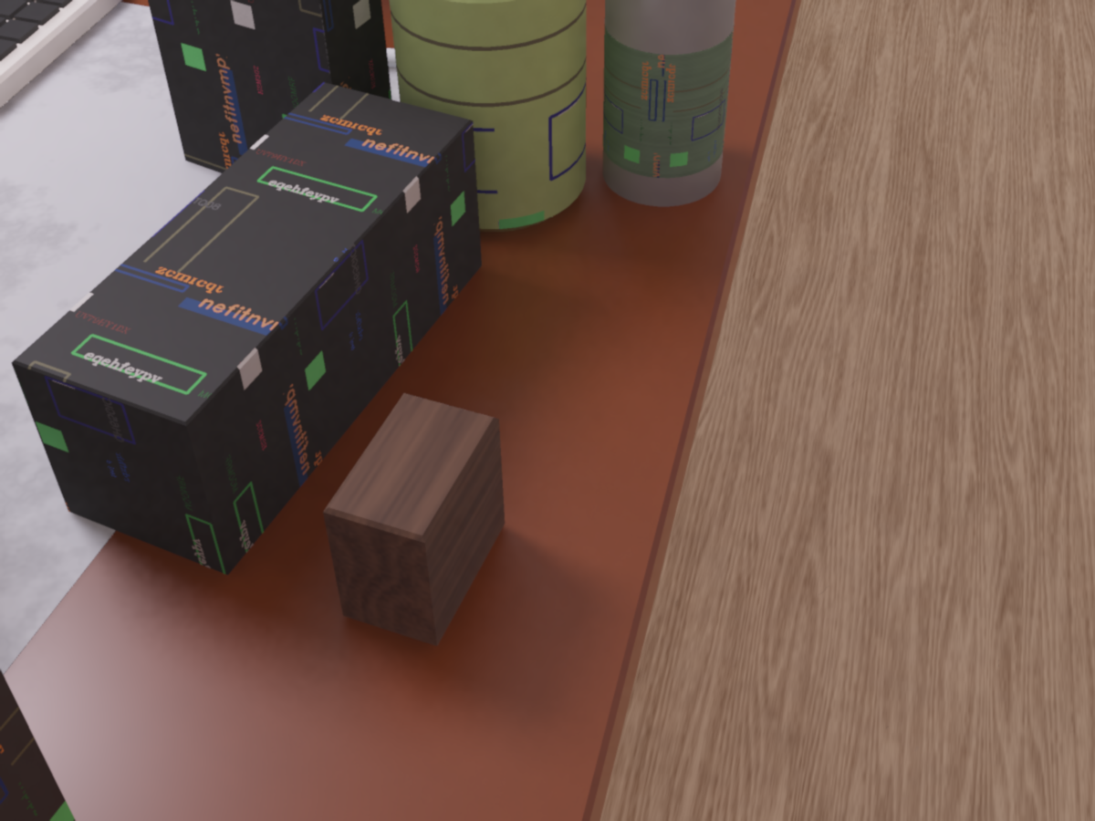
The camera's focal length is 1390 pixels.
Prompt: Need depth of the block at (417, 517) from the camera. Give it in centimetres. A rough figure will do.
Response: 41 cm

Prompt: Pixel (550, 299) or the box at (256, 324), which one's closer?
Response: The box at (256, 324)

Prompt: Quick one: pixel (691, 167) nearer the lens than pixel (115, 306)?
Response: No

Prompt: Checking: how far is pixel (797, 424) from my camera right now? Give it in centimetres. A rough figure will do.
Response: 165 cm

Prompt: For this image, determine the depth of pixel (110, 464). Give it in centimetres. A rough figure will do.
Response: 45 cm

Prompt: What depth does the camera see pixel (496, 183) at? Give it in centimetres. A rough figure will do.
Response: 57 cm

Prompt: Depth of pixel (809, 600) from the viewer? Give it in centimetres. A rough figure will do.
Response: 146 cm

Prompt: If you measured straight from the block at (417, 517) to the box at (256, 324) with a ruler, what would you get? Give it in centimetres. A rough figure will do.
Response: 9 cm

